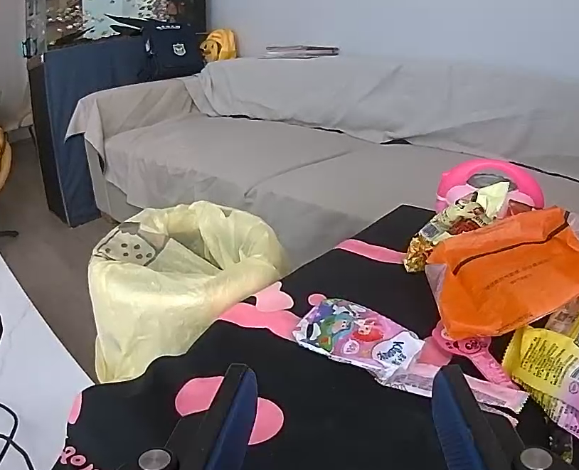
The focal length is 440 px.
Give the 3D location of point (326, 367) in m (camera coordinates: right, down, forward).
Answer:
(0.029, 0.108, 0.345)

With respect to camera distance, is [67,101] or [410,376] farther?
[67,101]

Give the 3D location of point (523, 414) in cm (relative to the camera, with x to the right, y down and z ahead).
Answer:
(17.1, 13.3, 27.1)

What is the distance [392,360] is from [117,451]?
0.223 metres

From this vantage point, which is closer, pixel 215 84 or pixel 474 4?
pixel 474 4

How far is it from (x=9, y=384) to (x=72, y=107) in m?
1.769

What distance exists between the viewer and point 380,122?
145.7 centimetres

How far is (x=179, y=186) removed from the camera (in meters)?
1.345

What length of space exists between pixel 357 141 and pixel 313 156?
222mm

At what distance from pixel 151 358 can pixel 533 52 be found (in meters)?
1.438

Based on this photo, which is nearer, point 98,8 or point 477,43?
point 477,43

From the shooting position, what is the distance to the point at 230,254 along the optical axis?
542mm

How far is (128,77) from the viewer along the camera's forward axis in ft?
6.656

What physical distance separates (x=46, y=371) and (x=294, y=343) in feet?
1.178

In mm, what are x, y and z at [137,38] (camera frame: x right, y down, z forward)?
(-806, -1012, 2008)

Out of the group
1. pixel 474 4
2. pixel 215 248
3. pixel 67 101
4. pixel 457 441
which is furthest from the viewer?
pixel 67 101

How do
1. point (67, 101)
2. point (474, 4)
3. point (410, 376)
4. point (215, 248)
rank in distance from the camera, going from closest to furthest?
point (410, 376), point (215, 248), point (474, 4), point (67, 101)

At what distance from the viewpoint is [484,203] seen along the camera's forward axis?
1.244 ft

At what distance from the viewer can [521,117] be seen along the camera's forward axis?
110.5cm

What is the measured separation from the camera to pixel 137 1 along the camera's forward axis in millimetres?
2104

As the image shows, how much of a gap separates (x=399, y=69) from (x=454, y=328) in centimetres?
125.0

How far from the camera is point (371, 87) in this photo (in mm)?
1458

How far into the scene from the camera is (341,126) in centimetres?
157.8
